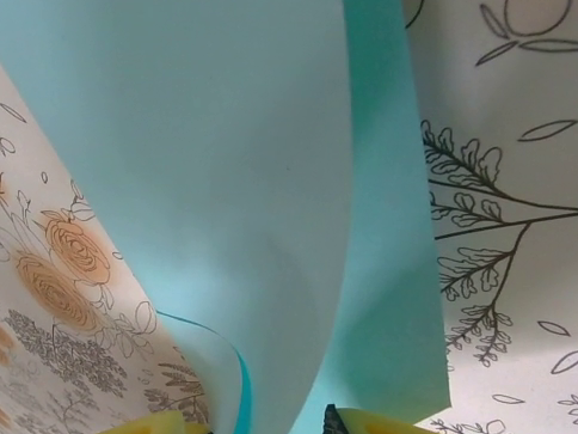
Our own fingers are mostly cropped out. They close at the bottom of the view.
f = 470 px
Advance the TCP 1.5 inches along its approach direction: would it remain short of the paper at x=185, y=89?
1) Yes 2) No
2
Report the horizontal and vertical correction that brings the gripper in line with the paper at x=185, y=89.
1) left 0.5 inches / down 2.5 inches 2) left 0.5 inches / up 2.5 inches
2
